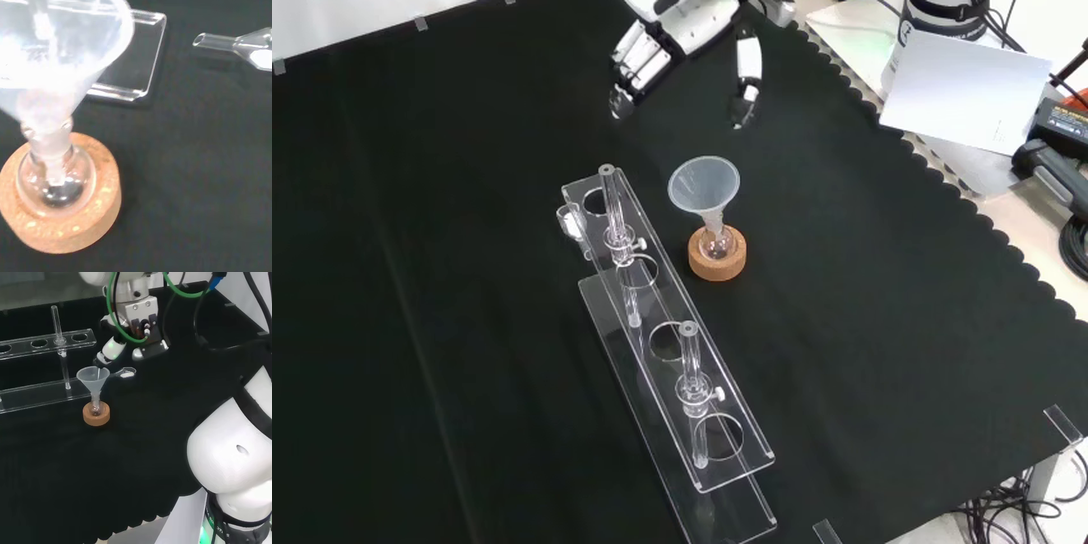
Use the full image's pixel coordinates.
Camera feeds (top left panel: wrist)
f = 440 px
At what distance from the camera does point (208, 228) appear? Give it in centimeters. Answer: 30.9 cm.
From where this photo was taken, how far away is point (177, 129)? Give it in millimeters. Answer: 356 mm.
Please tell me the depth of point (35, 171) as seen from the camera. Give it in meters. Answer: 0.280 m.
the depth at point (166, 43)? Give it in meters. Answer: 0.407 m.
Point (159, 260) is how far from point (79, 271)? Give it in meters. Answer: 0.054 m.
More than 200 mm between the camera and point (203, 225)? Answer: Yes.
